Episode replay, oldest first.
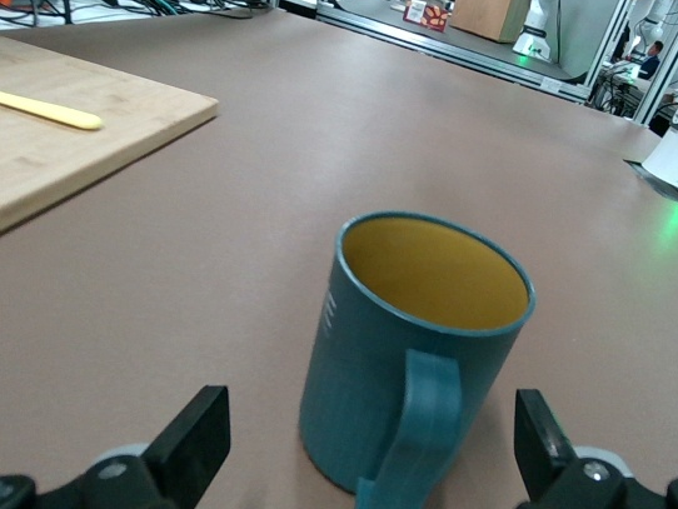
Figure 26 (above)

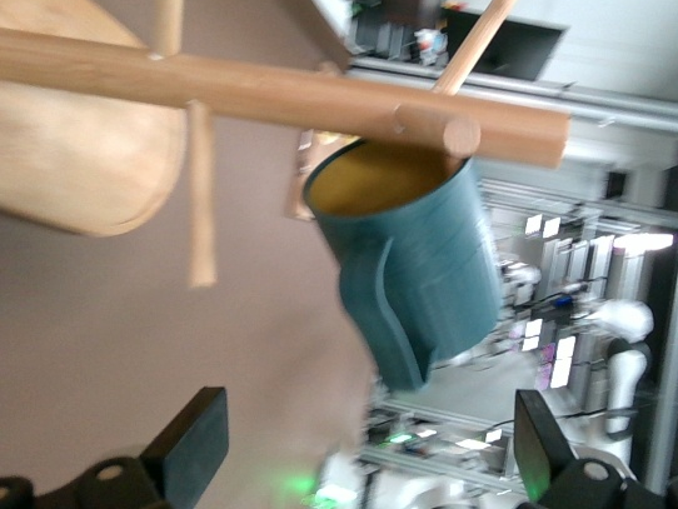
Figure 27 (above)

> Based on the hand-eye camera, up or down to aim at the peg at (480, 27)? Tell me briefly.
Move up in the image.
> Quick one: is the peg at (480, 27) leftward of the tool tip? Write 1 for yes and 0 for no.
0
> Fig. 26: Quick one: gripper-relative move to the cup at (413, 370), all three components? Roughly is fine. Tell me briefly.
13 millimeters right, 15 millimeters up and 14 millimeters back from the fingertips.
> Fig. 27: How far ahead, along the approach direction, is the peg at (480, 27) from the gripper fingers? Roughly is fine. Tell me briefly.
The peg at (480, 27): 63 millimeters.
